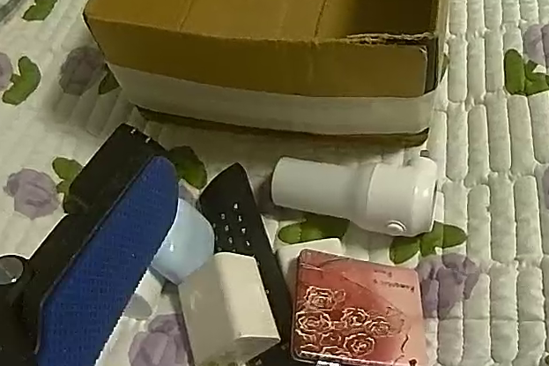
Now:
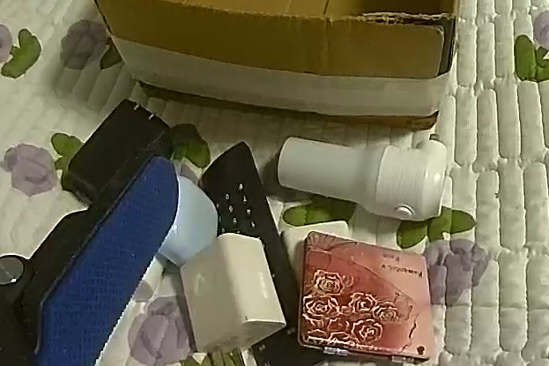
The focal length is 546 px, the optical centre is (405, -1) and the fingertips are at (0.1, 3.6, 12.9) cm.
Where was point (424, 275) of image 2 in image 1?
[416, 289]
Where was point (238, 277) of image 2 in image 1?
[233, 294]
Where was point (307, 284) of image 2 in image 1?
[299, 300]
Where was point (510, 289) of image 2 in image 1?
[501, 302]
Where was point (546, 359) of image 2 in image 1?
out of view
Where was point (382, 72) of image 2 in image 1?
[370, 92]
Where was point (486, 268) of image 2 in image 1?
[477, 281]
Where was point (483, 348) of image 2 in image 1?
[475, 360]
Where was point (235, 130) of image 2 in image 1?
[230, 151]
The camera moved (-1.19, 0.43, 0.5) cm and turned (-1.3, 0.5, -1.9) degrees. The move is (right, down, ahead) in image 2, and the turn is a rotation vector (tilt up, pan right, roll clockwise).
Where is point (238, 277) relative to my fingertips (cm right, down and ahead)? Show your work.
Same point in image 1: (233, 294)
Lens distortion: too large to triangulate
Estimated depth ≈ 22.9 cm
Right of the camera ≈ -8.0 cm
Down from the camera ≈ 13.4 cm
From the fingertips = (right, down, depth) - fingertips = (-8.0, 13.4, 22.9) - (0.1, 3.6, 12.9) = (-8.1, 9.8, 10.0) cm
Is that point where the fingertips would close? no
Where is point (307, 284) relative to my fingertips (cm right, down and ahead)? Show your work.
Same point in image 1: (299, 300)
Lens distortion: too large to triangulate
Estimated depth ≈ 23.9 cm
Right of the camera ≈ -4.8 cm
Down from the camera ≈ 14.0 cm
From the fingertips = (right, down, depth) - fingertips = (-4.8, 14.0, 23.9) - (0.1, 3.6, 12.9) = (-4.9, 10.4, 11.0) cm
Is that point where the fingertips would close? no
